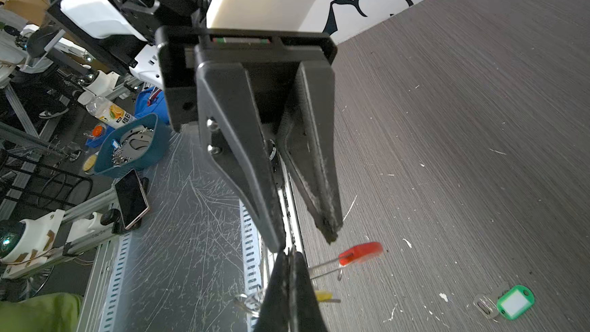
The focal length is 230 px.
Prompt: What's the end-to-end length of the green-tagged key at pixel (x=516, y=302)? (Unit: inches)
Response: About 1.9 in

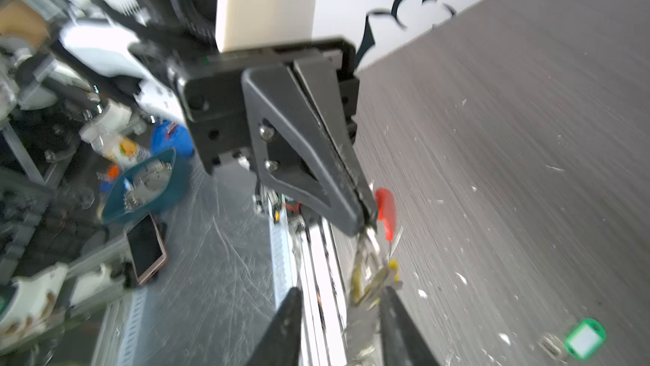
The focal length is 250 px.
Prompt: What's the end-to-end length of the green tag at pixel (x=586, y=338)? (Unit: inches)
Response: About 1.9 in

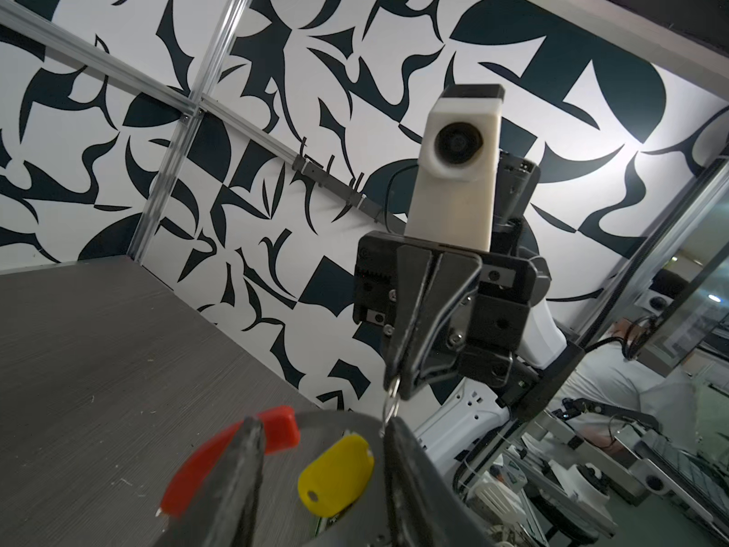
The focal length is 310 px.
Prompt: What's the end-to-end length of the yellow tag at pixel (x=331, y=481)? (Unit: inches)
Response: About 1.2 in

